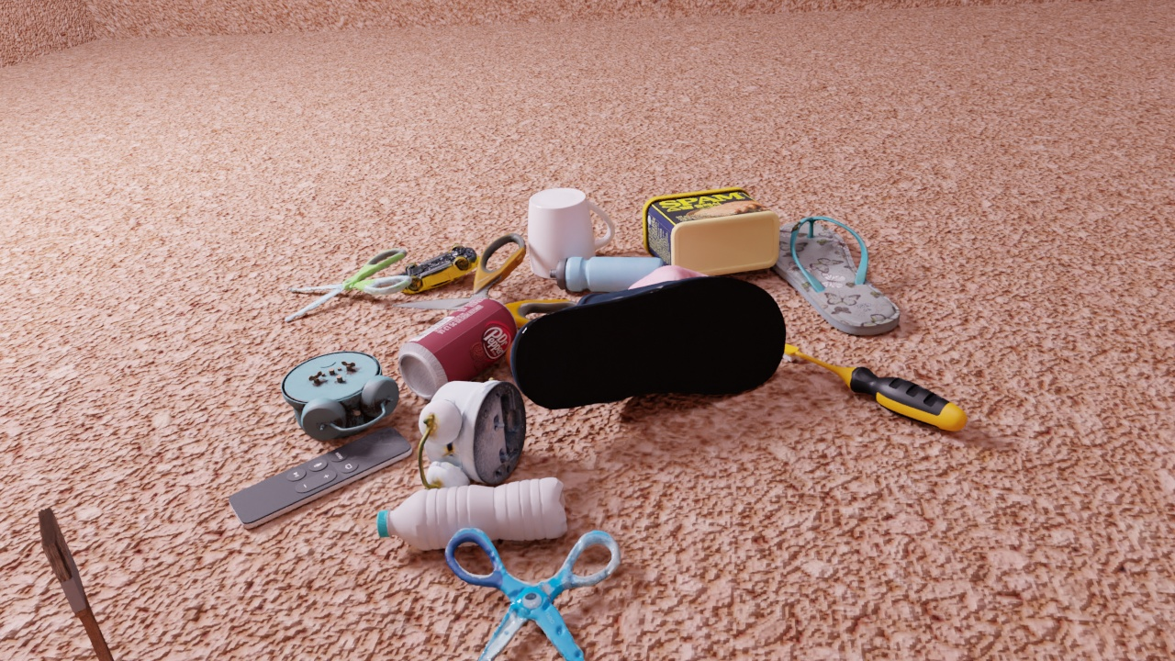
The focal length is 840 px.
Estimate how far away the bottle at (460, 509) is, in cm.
61.6
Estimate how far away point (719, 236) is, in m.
0.946
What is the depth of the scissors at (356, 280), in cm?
98.6
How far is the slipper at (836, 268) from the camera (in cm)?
94.4
